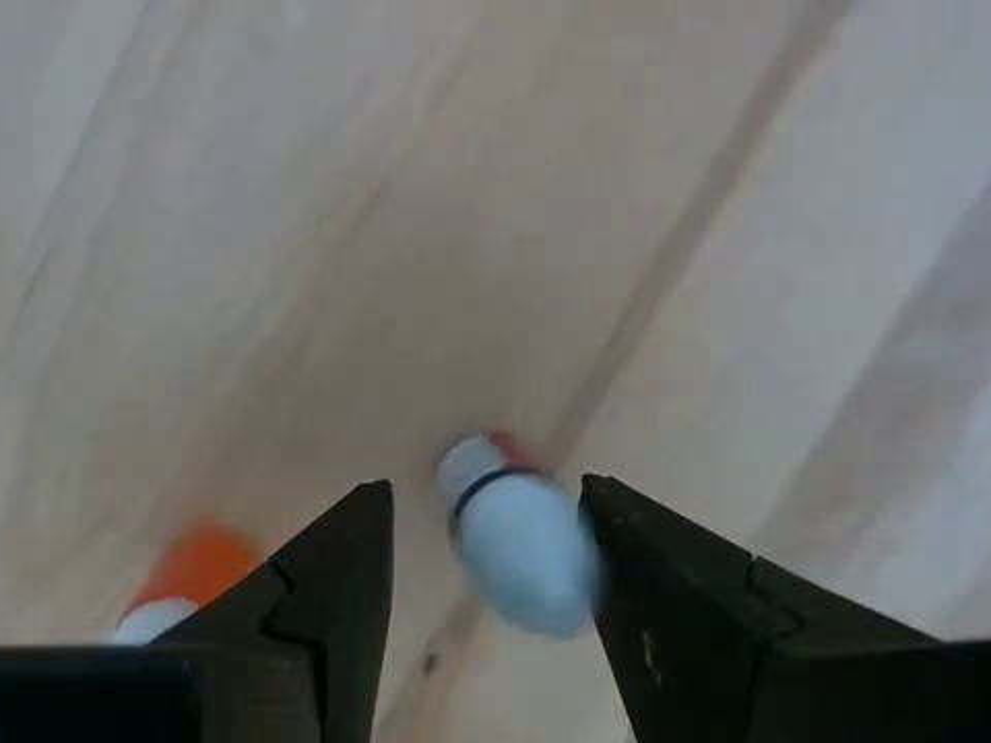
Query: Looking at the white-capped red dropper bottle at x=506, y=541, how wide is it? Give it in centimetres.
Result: Approx. 1.9 cm
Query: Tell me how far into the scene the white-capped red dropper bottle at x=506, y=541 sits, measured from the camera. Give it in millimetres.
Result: Approx. 95 mm
